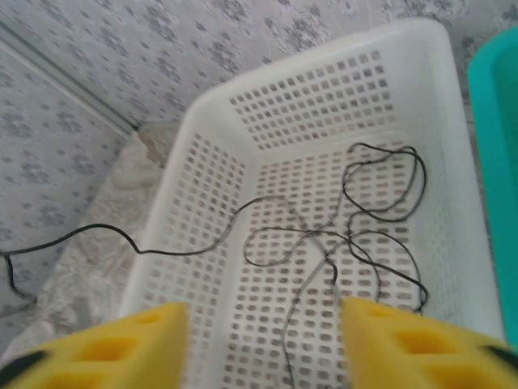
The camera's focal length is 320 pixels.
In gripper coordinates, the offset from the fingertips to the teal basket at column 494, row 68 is 15 cm right, 6 cm up and 14 cm forward.
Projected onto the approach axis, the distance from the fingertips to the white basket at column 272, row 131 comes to 30 cm.
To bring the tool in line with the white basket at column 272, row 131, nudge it right.
